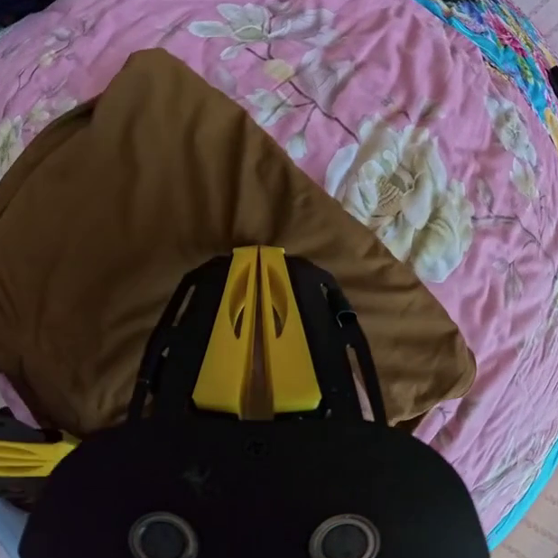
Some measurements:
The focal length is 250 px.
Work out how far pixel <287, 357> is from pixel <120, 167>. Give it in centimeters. 18.8 centimeters or so.
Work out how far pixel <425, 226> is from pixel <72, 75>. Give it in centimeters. 39.8 centimeters or so.
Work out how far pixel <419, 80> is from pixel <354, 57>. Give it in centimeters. 8.3 centimeters or so.
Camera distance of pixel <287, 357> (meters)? That's 0.073 meters.
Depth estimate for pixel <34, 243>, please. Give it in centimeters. Estimated at 14.9 centimeters.
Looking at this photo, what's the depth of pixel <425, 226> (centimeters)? 21.6 centimeters or so.
